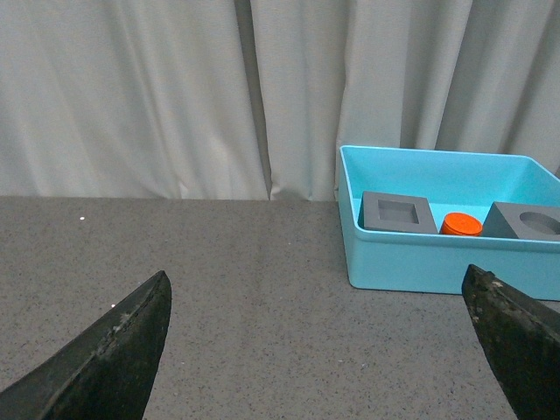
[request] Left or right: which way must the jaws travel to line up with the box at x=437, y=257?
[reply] right
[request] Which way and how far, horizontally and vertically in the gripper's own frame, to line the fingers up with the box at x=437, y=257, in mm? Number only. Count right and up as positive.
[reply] [177, -182]
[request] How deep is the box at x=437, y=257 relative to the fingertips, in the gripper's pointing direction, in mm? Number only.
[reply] 252
